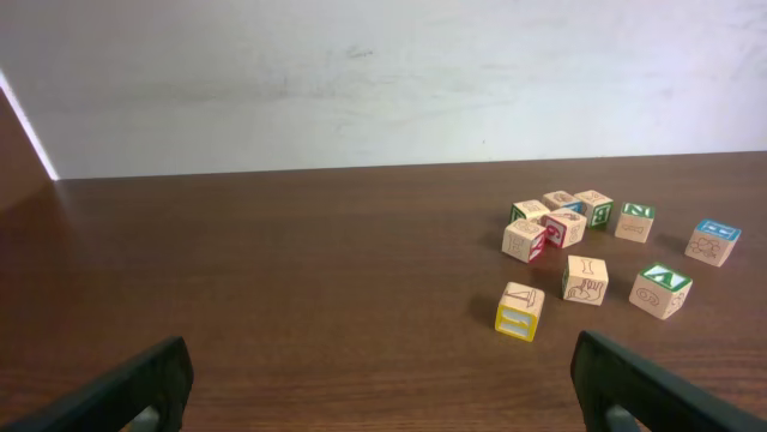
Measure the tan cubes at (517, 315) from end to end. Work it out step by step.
Actual size ≈ 4.3 cm
Opposite edges: (511, 336), (526, 286)
Size in the image = √((526 − 511)² + (336 − 286)²) = 52 px
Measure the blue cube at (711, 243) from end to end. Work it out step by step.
Actual size ≈ 4.0 cm
Opposite edges: (705, 261), (720, 223)
Size in the image = √((720 − 705)² + (261 − 223)²) = 41 px
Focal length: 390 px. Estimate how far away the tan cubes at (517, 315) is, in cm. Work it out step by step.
Distance = focal length × actual size / size in the image = 390 × 4.3 / 52 = 32.2 cm
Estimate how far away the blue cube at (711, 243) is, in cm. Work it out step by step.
Distance = focal length × actual size / size in the image = 390 × 4.0 / 41 = 38.0 cm
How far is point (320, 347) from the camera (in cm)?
31.7
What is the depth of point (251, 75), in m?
0.563
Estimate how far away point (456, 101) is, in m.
0.581
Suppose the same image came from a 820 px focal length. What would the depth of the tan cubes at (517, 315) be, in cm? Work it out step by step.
Distance = focal length × actual size / size in the image = 820 × 4.3 / 52 = 67.8 cm
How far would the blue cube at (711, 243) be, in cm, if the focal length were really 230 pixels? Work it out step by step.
Distance = focal length × actual size / size in the image = 230 × 4.0 / 41 = 22.4 cm
